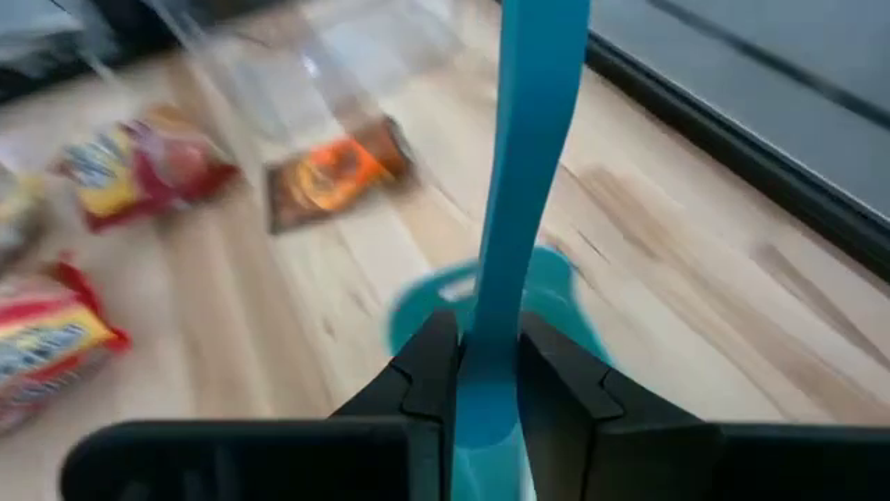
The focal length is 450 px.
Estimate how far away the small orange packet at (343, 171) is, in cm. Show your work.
Real size: about 11.9 cm
Edge pixels: (270, 206), (401, 144)
Size in pixels = sqrt((401 - 270)^2 + (206 - 144)^2) = 145 px
Distance = focal length * real size / size in pixels = 450 * 11.9 / 145 = 36.9 cm
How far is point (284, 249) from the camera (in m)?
0.341
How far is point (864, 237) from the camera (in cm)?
27.7
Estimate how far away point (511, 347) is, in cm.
9.3
